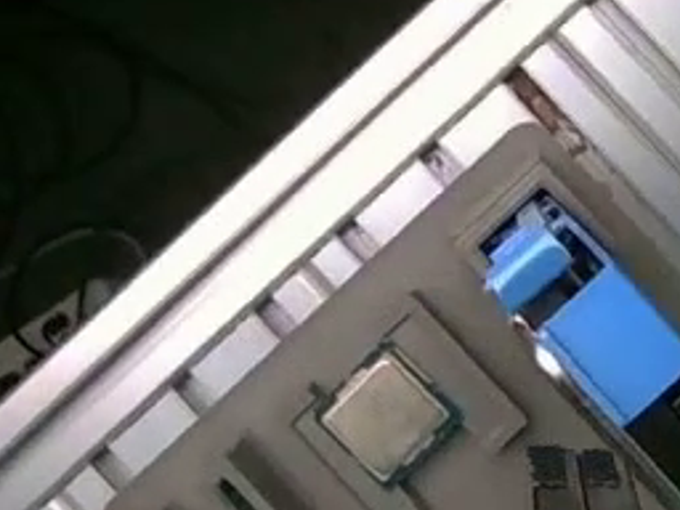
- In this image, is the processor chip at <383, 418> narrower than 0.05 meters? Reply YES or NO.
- YES
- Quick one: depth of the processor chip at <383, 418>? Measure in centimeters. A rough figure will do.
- Roughly 35 centimeters from the viewpoint.
